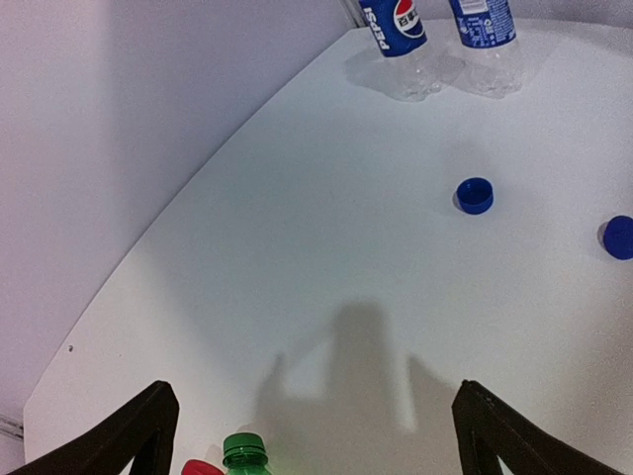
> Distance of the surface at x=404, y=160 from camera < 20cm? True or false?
false
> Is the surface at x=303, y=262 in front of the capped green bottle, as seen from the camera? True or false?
false
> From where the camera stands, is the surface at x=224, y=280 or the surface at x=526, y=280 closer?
surface at x=526, y=280
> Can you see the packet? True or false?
false
